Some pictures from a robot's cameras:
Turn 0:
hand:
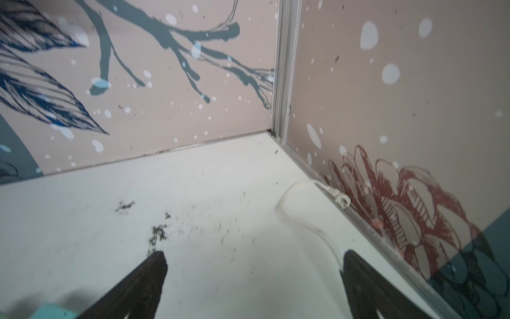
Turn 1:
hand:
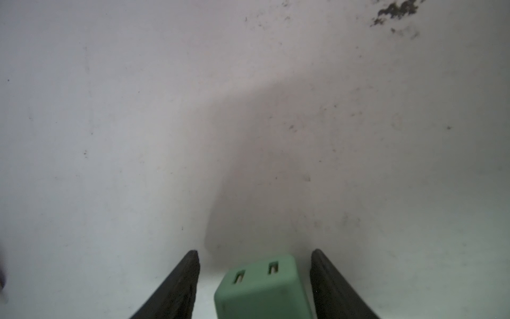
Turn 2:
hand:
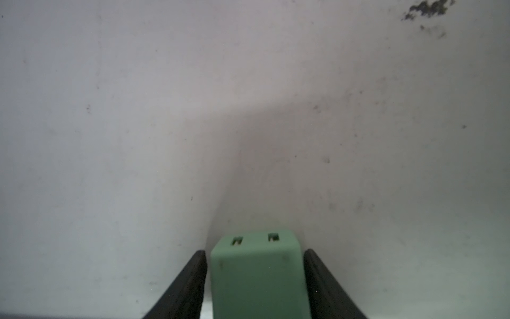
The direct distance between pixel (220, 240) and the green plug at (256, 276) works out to 3cm.
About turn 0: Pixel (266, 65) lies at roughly 46cm from the camera.
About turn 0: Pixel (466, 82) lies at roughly 17cm from the camera.
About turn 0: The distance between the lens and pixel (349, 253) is 9cm.
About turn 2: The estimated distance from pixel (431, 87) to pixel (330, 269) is 11cm.
